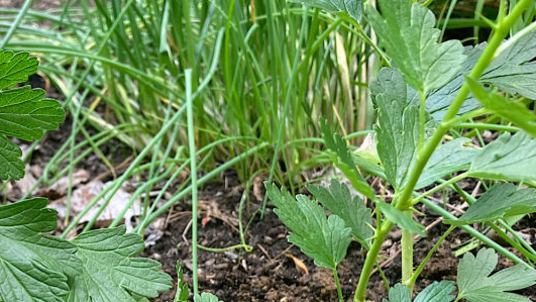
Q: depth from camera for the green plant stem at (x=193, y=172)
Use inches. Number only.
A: 24.9
